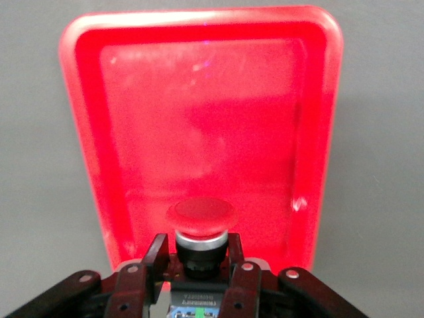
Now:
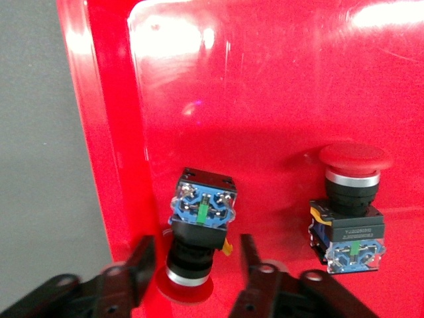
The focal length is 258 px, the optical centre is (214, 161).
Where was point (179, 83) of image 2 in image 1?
[127, 89]
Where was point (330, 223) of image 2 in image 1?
moved
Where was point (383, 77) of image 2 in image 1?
[241, 90]
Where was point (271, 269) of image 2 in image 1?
on the gripper
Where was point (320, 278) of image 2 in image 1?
on the gripper
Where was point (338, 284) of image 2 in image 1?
on the gripper
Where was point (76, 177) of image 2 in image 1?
[73, 138]
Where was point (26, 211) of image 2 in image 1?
[46, 155]
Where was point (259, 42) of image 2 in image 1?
[170, 69]
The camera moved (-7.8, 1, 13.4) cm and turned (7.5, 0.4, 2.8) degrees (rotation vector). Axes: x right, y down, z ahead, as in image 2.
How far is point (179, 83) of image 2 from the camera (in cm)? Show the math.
In image 1: (127, 89)
Lens distortion: small
Without the rotation = (127, 89) rotated by (-7.5, -0.4, -2.8) degrees = (125, 128)
Shift in x = 125 − 179 = -54 px
Pixels from centre = 125 − 214 = -89 px
Depth = (focal length × move right − pixels from centre × move ahead) ÷ shift = (258 × (-7.8) − (-89) × 13.4) ÷ (-54) = (-2012.4 − (-1192.6)) ÷ (-54) = -819.8 ÷ (-54) = 15.2 cm
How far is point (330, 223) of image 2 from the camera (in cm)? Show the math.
In image 1: it moved, so can't triangulate
Depth ≈ 14.8 cm
